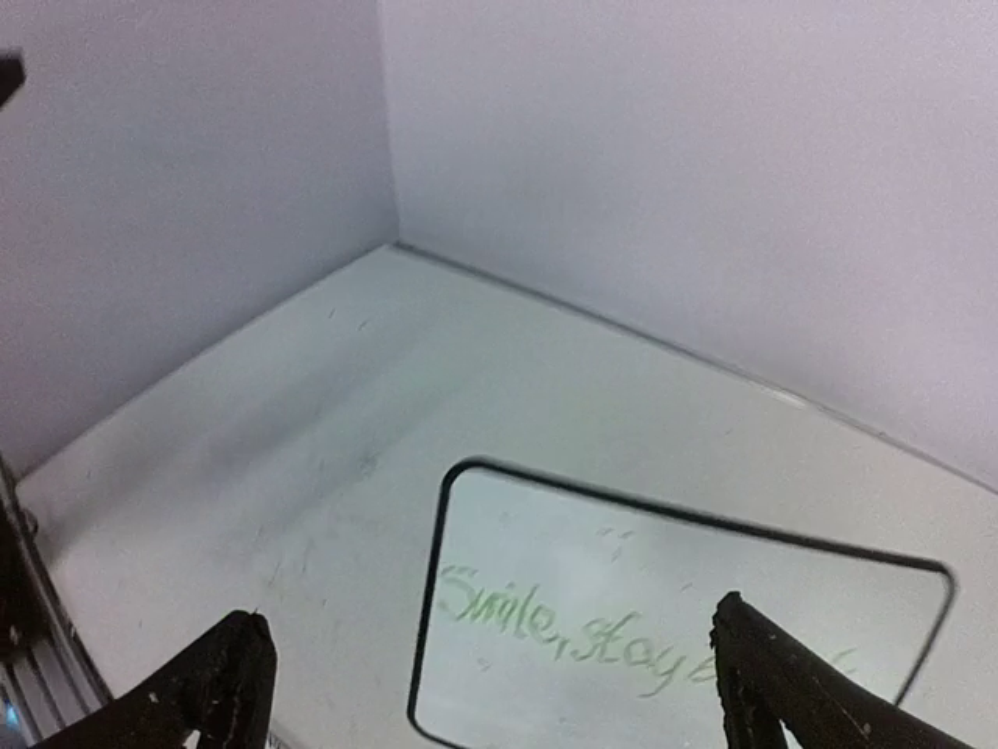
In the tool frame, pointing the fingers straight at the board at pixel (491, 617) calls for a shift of 0.1 cm right and 15.7 cm down.
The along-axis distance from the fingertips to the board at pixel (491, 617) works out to 13.2 cm.
